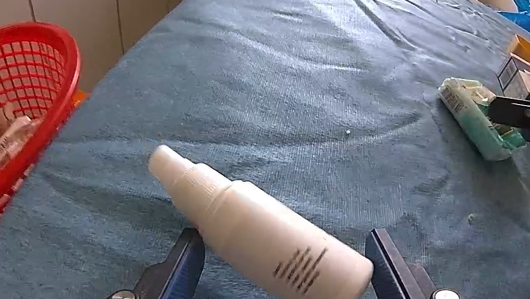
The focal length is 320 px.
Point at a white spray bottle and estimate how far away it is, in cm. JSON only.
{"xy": [267, 232], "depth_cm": 9.9}
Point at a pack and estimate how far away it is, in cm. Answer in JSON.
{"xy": [476, 117], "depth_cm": 21.1}
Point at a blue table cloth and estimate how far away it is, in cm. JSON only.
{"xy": [288, 75], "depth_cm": 21.6}
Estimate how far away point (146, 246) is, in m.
0.125
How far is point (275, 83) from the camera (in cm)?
20.7
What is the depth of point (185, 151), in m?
0.159
